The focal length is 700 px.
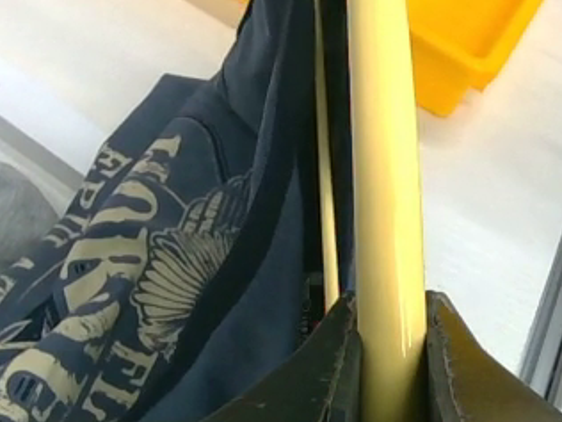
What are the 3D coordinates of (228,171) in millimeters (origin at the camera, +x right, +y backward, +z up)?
(-25, -357, 19)

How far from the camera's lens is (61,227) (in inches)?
13.18

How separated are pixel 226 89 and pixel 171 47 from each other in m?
0.106

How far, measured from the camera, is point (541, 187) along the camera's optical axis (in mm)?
461

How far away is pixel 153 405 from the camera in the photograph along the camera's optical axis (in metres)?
0.276

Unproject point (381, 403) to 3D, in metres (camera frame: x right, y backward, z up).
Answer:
(0.016, -0.106, -0.030)

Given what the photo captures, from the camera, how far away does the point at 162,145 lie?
35.4 cm

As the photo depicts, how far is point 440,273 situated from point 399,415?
30.7 centimetres

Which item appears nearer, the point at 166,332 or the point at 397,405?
the point at 397,405

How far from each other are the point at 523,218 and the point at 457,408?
0.384 m

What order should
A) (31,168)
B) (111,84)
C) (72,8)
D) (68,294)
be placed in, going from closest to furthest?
(68,294) → (31,168) → (111,84) → (72,8)

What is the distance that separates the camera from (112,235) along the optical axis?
0.992ft

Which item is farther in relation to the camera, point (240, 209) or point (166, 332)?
point (240, 209)

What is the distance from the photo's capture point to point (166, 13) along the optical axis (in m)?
0.481

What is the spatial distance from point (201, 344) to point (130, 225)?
0.219 ft

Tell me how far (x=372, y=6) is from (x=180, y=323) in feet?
0.617

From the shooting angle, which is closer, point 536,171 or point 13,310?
point 13,310

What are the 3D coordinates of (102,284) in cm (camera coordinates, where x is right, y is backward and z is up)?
(-7.0, -29.2, -2.9)

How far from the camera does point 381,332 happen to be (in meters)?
0.109

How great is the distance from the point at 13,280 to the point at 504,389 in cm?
24.8

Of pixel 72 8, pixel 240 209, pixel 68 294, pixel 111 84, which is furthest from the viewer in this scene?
pixel 72 8

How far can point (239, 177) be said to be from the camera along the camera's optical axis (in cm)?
35.5

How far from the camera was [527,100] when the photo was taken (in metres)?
0.509
